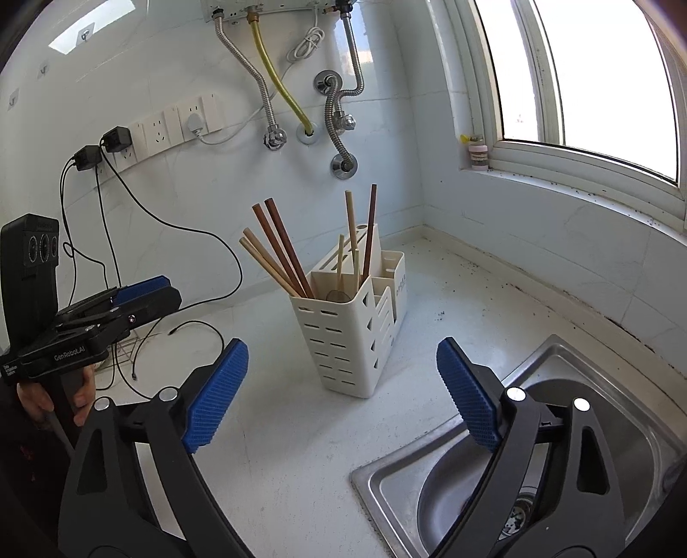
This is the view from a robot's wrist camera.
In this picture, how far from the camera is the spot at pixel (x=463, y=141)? Roughly 49.3 centimeters.
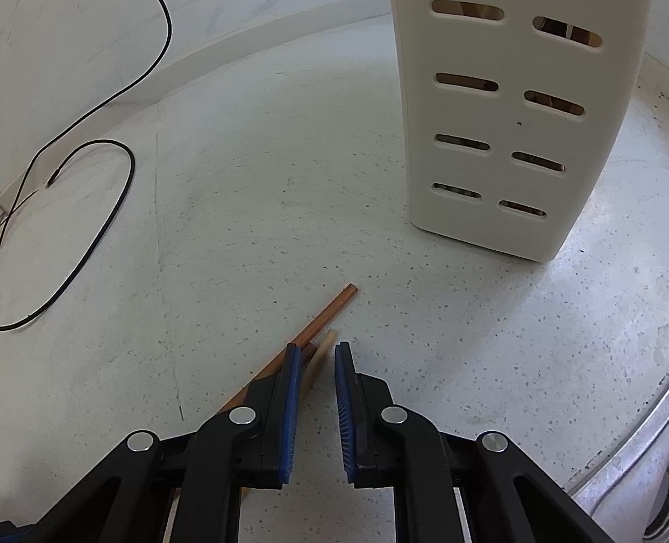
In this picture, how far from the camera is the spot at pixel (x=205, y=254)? Roughly 17.6 centimeters.
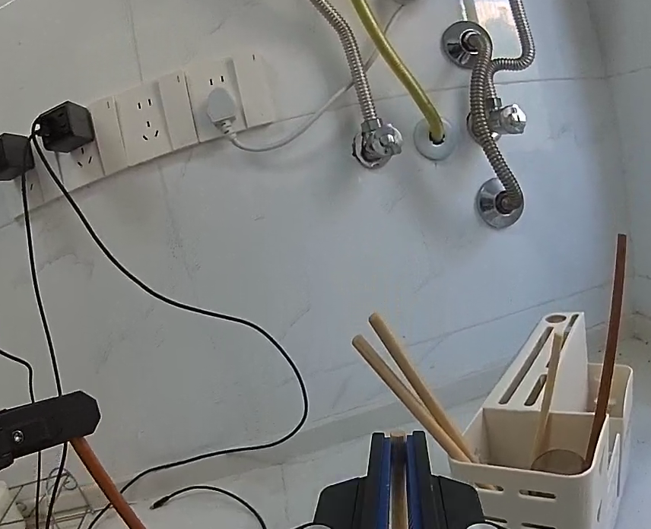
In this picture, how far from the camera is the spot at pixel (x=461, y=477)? Roughly 21.5 centimeters.
